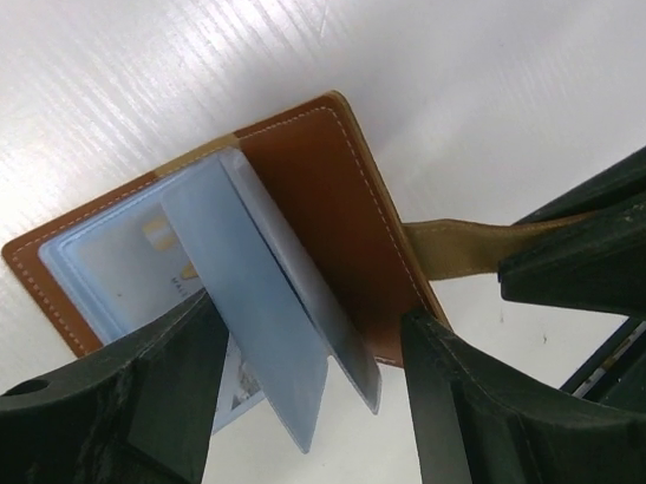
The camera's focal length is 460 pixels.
Going straight from the surface at [477, 370] to the surface at [413, 239] covers 5 cm.
From the camera's viewpoint, the closer of the surface at [547, 295] and the surface at [477, 370] is the surface at [477, 370].
The distance from the surface at [423, 373] to the surface at [547, 295] is 4 cm.
